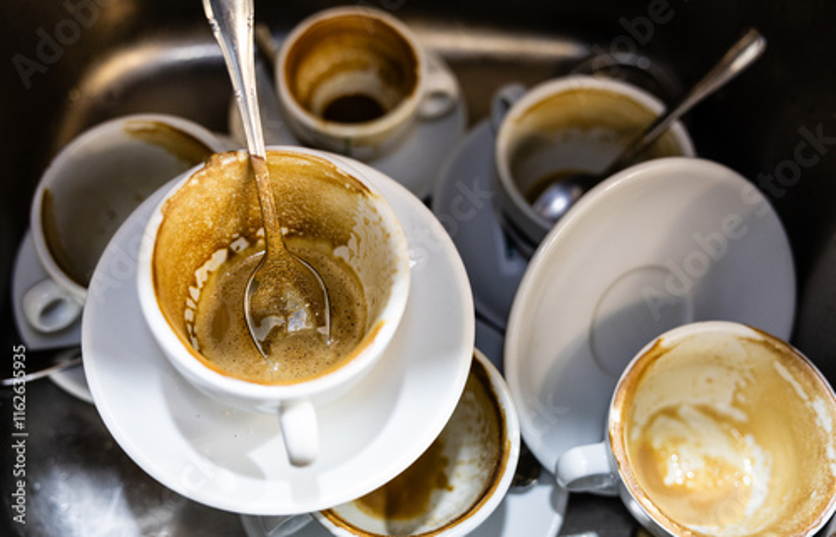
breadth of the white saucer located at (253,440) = 0.126 metres
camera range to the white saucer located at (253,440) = 0.435 metres
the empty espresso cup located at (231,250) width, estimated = 0.092 metres
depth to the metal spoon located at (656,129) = 0.556 metres
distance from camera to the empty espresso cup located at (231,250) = 0.458 metres
